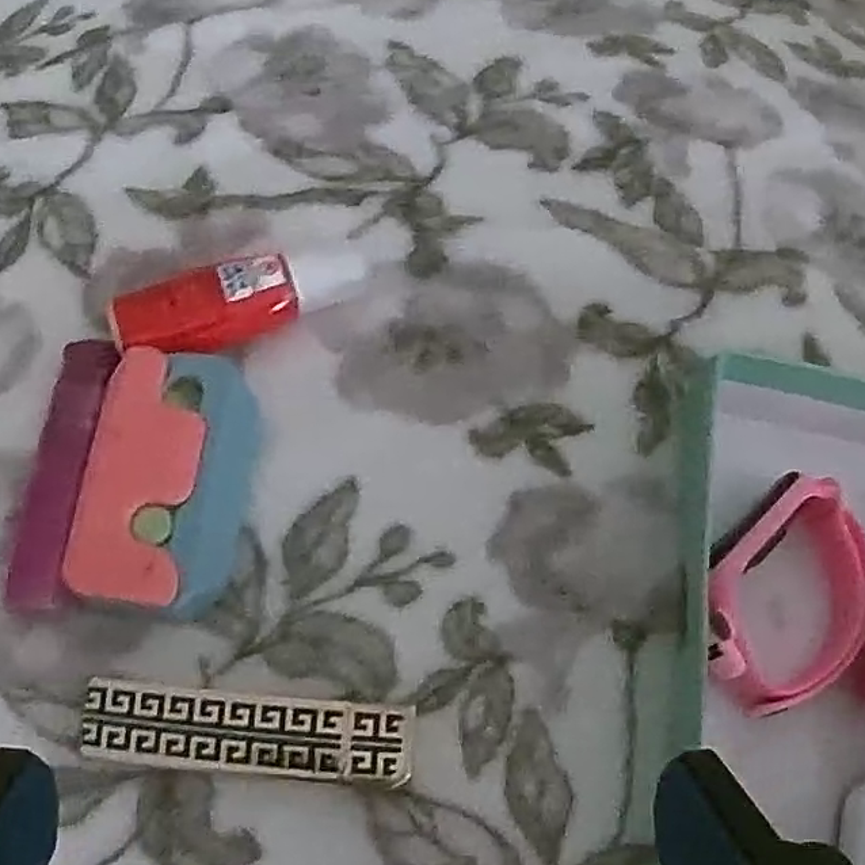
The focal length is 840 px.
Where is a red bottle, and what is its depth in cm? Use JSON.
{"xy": [206, 309], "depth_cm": 22.7}
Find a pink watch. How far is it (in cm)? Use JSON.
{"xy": [801, 499], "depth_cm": 20.3}
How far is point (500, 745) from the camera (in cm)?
20.7
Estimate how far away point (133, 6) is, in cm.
30.3
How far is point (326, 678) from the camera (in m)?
0.212
